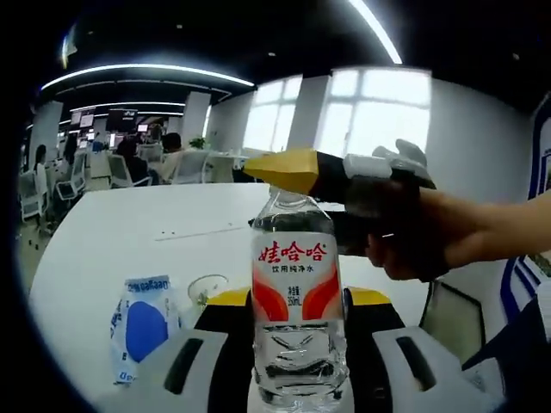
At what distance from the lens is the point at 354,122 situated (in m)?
2.379

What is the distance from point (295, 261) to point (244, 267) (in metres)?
0.348

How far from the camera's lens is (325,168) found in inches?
3.94

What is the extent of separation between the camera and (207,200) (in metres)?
0.754

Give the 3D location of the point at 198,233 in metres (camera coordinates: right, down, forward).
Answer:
(-0.279, 0.062, 0.481)

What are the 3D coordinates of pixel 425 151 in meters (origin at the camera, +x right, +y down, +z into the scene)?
(1.679, -0.770, 1.774)

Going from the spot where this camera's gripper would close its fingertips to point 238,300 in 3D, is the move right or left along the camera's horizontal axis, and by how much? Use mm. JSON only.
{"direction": "left", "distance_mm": 27}

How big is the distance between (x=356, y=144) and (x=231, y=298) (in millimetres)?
2715

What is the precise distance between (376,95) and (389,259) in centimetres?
282.9

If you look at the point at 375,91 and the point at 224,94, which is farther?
the point at 224,94

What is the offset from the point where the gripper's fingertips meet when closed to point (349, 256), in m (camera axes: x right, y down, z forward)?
(0.175, 0.087, 0.412)

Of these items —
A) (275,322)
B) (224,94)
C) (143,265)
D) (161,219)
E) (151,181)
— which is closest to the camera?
(275,322)

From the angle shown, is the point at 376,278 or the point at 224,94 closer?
the point at 376,278

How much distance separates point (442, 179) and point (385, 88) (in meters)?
1.513

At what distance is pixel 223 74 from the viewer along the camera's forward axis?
2943 mm

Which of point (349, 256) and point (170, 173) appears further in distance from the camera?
point (170, 173)

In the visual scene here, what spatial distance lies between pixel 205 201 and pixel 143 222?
323 millimetres

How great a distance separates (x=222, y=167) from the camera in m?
3.135

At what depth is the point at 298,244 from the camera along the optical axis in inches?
3.50

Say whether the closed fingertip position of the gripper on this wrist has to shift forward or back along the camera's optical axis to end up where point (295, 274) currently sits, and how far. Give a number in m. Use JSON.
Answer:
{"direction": "back", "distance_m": 0.041}

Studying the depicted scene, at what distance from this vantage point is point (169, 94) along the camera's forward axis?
3.720 metres

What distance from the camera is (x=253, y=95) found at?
3.960 m

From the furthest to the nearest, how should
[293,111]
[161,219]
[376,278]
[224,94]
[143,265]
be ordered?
[224,94], [293,111], [161,219], [376,278], [143,265]

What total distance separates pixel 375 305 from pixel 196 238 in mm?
493

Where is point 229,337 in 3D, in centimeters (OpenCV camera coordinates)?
(-2.6, 5.2, 5.9)

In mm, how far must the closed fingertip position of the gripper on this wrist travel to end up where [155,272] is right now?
341

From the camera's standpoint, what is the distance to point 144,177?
1493 millimetres
